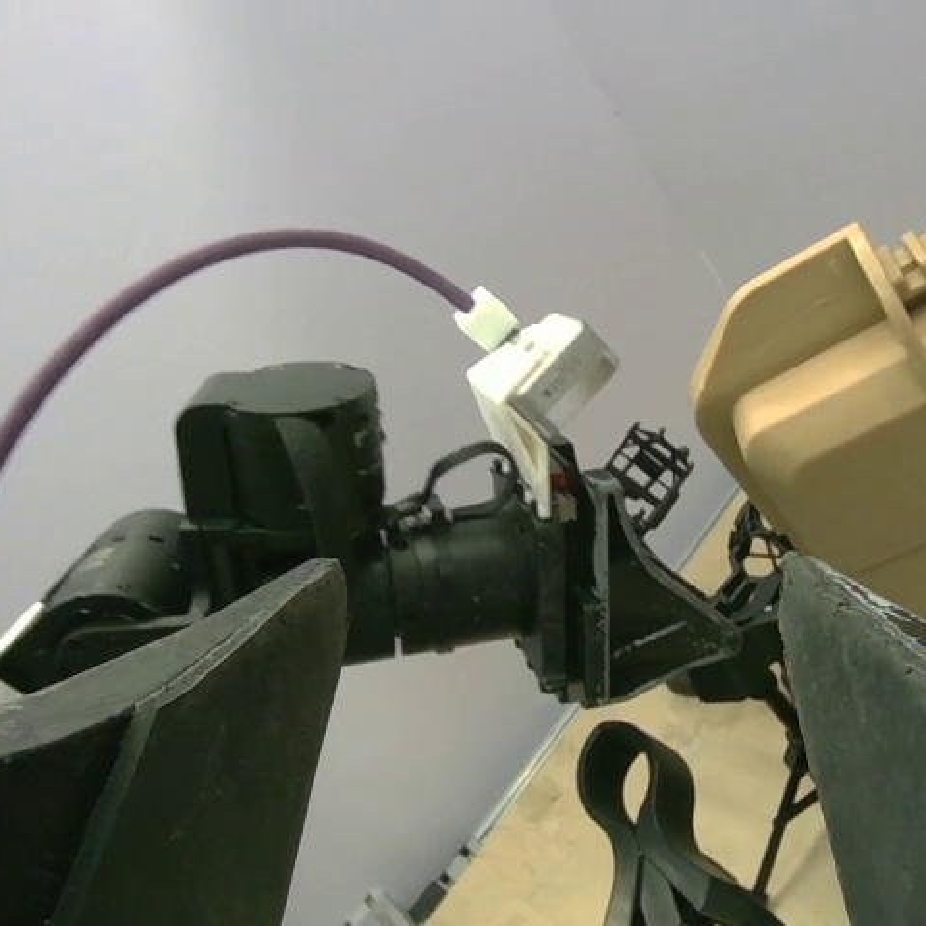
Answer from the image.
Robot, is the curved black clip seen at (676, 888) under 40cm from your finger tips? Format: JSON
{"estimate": true}
